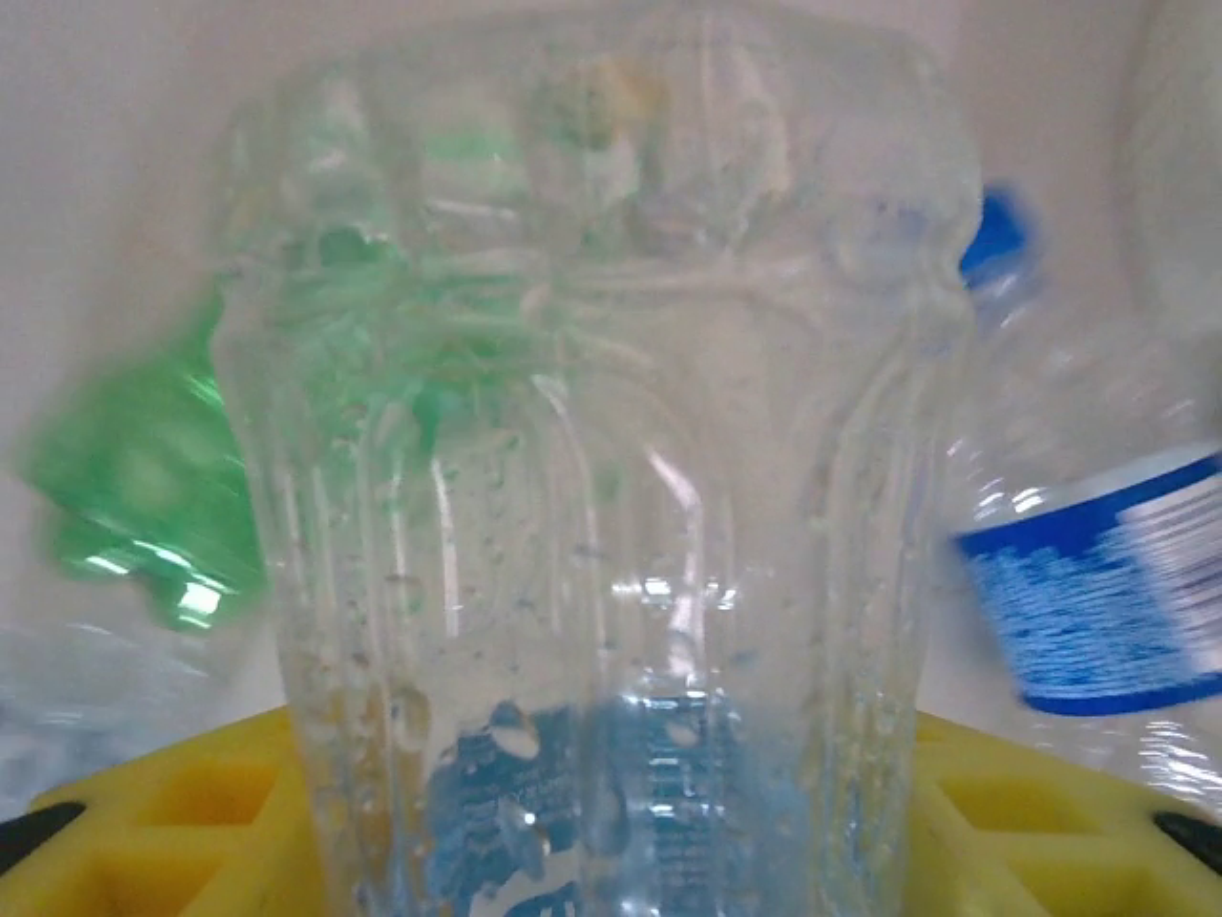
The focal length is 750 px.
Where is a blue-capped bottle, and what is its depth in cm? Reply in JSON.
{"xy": [1083, 491], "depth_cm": 14.8}
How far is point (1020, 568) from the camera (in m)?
0.152
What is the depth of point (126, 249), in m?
0.213
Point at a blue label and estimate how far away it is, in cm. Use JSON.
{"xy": [1100, 591], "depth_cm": 14.3}
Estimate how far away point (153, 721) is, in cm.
20.2
